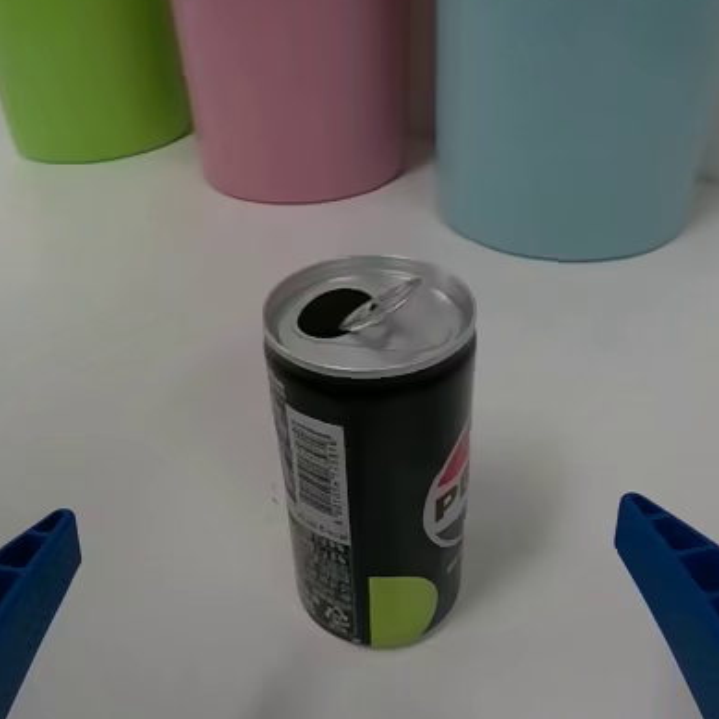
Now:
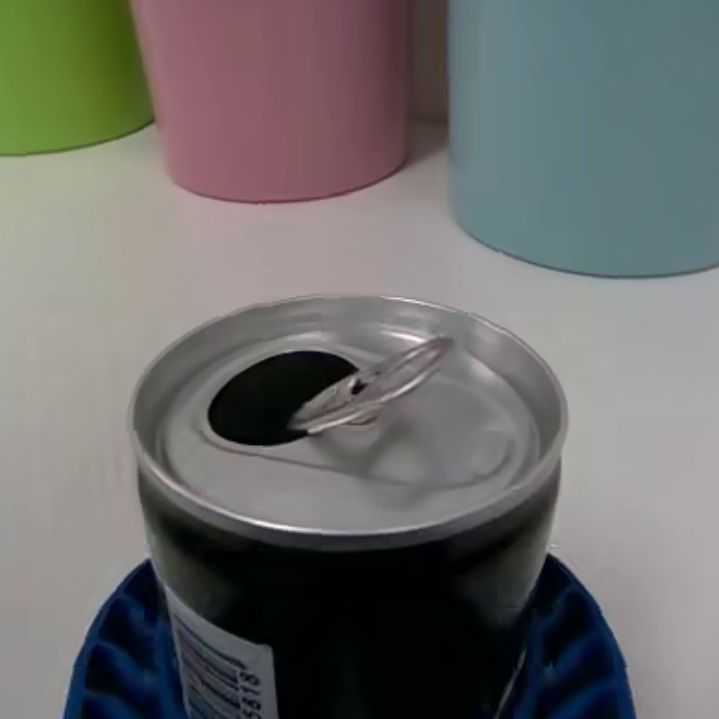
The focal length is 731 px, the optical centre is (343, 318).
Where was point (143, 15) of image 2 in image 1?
[190, 49]
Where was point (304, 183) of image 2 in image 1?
[319, 187]
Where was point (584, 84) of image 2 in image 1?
[540, 112]
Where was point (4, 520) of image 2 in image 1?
[114, 423]
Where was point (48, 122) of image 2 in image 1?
[99, 134]
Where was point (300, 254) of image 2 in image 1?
[318, 243]
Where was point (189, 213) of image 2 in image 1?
[224, 210]
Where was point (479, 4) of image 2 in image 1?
[461, 50]
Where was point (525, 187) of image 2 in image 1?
[496, 190]
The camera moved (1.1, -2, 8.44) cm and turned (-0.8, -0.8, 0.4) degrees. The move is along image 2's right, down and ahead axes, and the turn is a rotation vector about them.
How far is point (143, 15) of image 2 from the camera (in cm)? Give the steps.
In image 1: (190, 49)
Lens distortion: small
Without the rotation = (190, 49) rotated by (0.8, 0.8, -0.4) degrees = (198, 39)
Shift in x = 198 - 143 = 55 px
Pixels from centre = 198 - 343 = -145 px
Depth = (focal length × move right - pixels from centre × move ahead) / shift = (731 × 1.1 - (-145) × 8.44) / 55 = (804.1 - (-1223.8)) / 55 = 2027.9 / 55 = 36.9 cm
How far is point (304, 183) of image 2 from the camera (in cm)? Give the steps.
In image 1: (319, 187)
Lens distortion: small
Without the rotation = (319, 187) rotated by (0.8, 0.8, -0.4) degrees = (328, 177)
Shift in x = 328 - 304 = 24 px
Pixels from centre = 328 - 343 = -15 px
Depth = (focal length × move right - pixels from centre × move ahead) / shift = (731 × 1.1 - (-15) × 8.44) / 24 = (804.1 - (-126.6)) / 24 = 930.7 / 24 = 38.8 cm
